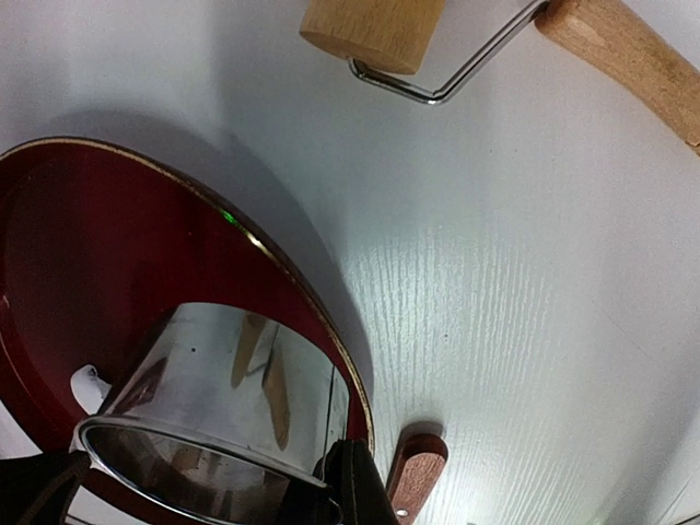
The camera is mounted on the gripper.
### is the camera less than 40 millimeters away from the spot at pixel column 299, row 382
no

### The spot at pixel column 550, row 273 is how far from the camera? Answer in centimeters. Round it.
Roughly 15 centimeters.

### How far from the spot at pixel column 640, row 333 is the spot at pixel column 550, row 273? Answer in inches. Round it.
Approximately 3 inches.

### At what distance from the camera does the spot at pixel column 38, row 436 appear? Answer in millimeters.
Maybe 225 millimeters.

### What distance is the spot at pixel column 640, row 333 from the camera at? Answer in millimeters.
I'd estimate 155 millimeters.

